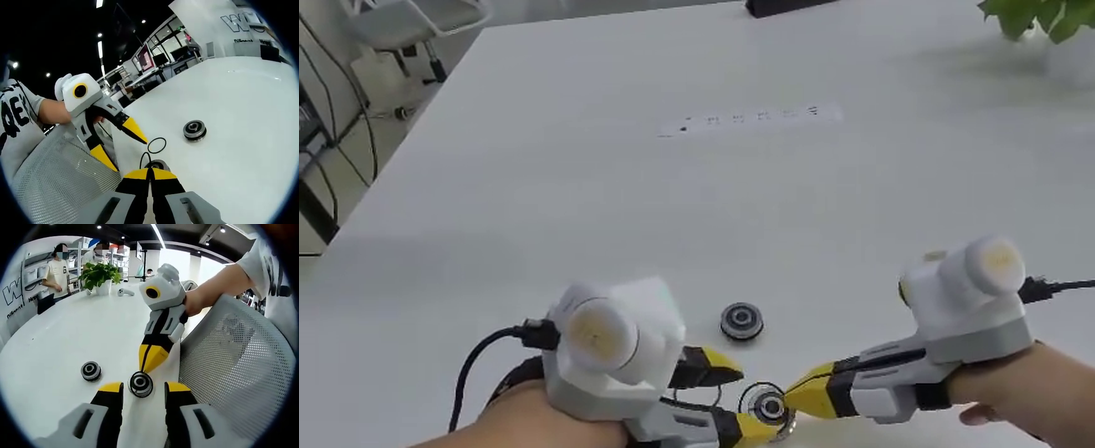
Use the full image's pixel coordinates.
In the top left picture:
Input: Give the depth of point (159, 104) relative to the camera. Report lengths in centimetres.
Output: Depth: 37.7 cm.
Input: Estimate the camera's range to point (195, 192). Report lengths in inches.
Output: Approximately 3.6 in.
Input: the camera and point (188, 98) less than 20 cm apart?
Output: No.
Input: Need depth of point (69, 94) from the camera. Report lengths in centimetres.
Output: Maybe 11.6 cm.
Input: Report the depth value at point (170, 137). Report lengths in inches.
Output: 8.0 in, roughly.
